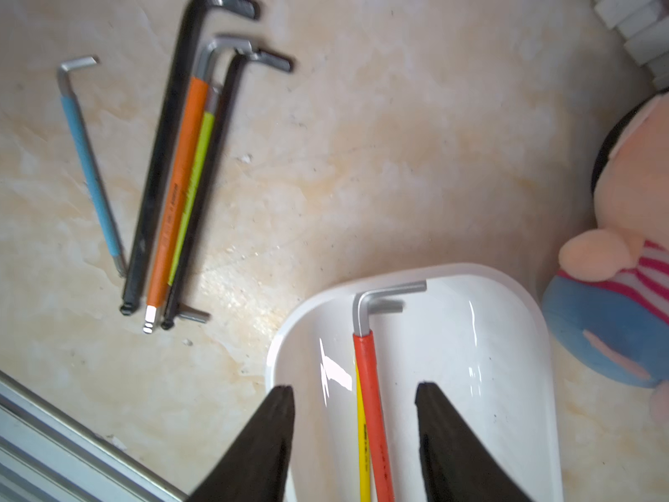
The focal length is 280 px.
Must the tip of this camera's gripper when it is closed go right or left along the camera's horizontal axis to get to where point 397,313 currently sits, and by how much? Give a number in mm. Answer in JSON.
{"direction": "right", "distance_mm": 44}

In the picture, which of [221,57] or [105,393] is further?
[105,393]

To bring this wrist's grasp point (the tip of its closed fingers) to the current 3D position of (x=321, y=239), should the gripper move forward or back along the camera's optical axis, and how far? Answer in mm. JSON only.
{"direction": "forward", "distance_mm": 122}

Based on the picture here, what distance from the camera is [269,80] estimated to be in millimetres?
208

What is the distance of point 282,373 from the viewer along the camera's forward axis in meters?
0.168

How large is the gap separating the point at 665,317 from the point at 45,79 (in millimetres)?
419

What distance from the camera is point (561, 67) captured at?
0.649 ft

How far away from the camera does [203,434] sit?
24.0 cm

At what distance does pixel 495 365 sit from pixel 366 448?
11.8 cm

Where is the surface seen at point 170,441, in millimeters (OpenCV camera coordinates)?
(-135, 148, 242)

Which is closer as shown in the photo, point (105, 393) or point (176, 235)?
point (176, 235)

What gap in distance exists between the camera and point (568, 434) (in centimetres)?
22.5

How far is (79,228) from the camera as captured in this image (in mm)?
226

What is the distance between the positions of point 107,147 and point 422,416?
266 millimetres

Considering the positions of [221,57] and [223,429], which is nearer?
[221,57]

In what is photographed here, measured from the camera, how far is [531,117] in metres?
0.202

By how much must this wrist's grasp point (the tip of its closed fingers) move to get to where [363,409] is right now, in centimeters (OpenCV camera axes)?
(1.8, 6.6, 12.6)

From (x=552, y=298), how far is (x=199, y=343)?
26.0 cm

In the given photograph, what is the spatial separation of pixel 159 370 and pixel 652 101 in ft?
1.210

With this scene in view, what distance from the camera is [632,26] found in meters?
0.180

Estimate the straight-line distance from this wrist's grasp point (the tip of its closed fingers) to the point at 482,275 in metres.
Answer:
0.102

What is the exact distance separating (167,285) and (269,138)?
13.0 centimetres

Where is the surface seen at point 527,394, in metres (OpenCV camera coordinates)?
(0.124, 0.086, 0.175)

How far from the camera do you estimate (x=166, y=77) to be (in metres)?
0.211

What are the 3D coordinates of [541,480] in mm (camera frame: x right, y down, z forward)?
(135, 139, 177)
